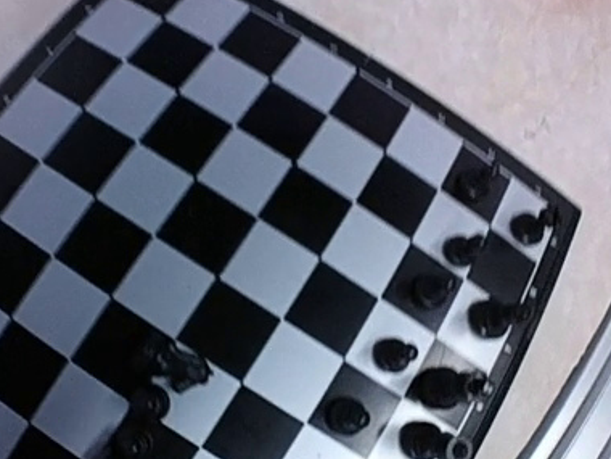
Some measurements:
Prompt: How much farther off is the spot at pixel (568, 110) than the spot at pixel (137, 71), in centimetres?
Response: About 7.2 centimetres.

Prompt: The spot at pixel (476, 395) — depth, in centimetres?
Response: About 24.0 centimetres.

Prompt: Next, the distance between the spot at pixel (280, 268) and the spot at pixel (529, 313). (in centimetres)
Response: About 12.4 centimetres.

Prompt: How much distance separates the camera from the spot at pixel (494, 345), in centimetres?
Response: About 25.4 centimetres.

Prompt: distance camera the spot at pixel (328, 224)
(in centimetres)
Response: About 25.3 centimetres.

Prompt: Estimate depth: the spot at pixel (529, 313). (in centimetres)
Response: About 26.1 centimetres.

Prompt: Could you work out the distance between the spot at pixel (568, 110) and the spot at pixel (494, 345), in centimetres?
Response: About 16.7 centimetres.

